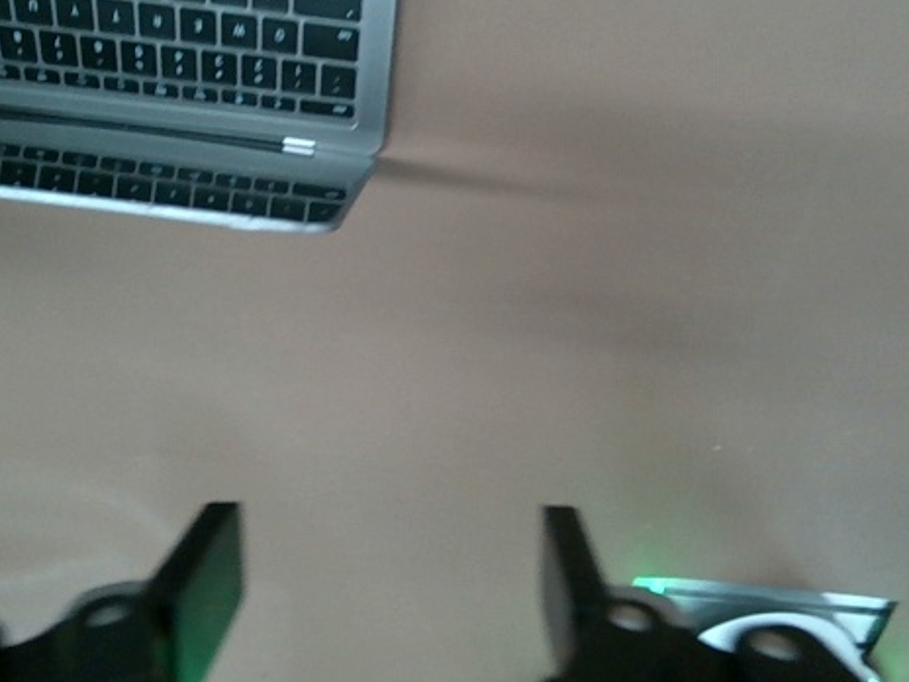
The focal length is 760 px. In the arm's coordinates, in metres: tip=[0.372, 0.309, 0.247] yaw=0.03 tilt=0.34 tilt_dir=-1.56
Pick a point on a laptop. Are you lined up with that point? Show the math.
Laptop: at (108, 0)
Going straight down, the gripper lands at: (422, 164)
Gap right in the image ≈ -0.142 m
Gap up in the image ≈ 0.083 m
Image right, in the arm's axes = (cos(yaw), sin(yaw)) = (cos(0.03), sin(0.03)) = (1.000, 0.030)
Image up, in the arm's axes = (-sin(yaw), cos(yaw)) = (-0.030, 1.000)
Move = gap right * image right + gap up * image up = -0.142 * (1.000, 0.030) + 0.083 * (-0.030, 1.000) = (-0.144, 0.079) m
Target = tip + move = (0.372, 0.309) + (-0.144, 0.079) = (0.228, 0.388) m
Length of the move = sqrt((-0.144)^2 + 0.079^2) = 0.164 m
Lined up (within 0.02 m)? 0.164 >= 0.02, so no
